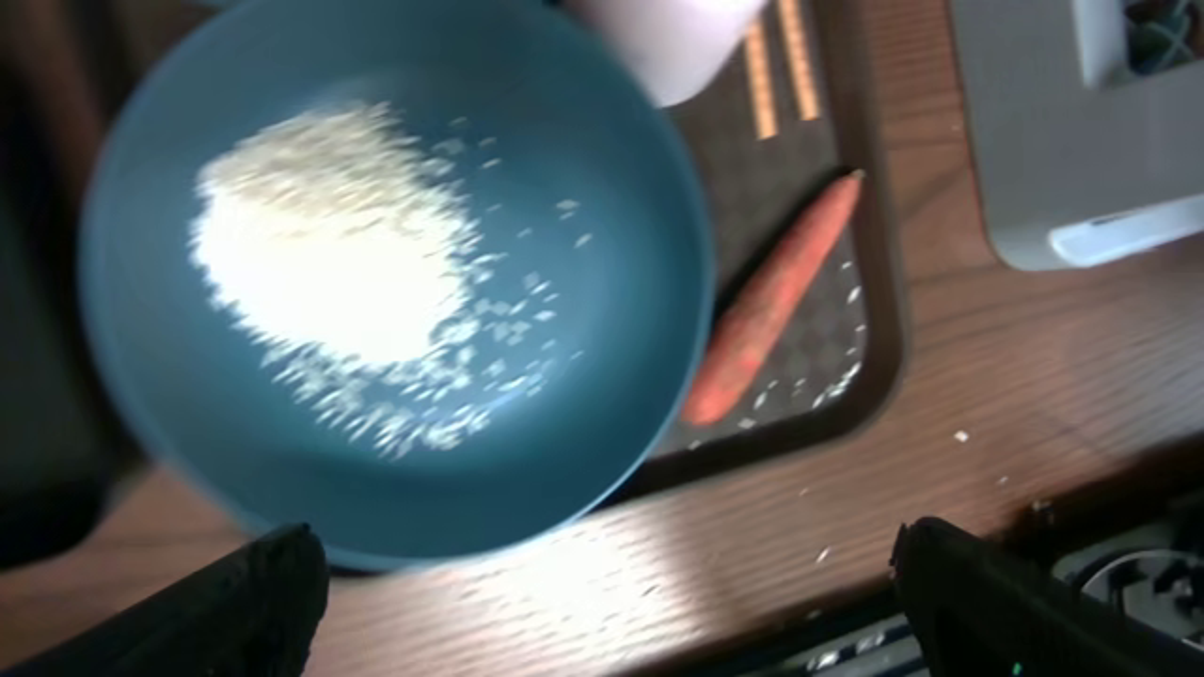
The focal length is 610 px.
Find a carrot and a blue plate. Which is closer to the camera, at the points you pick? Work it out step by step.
Carrot: at (772, 292), depth ≈ 25.7 cm
Blue plate: at (170, 452), depth ≈ 19.6 cm
Comparison: 19.6 < 25.7
Closer to the camera: blue plate
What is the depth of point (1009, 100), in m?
0.269
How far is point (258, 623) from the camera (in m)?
0.079
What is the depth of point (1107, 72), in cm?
23.2
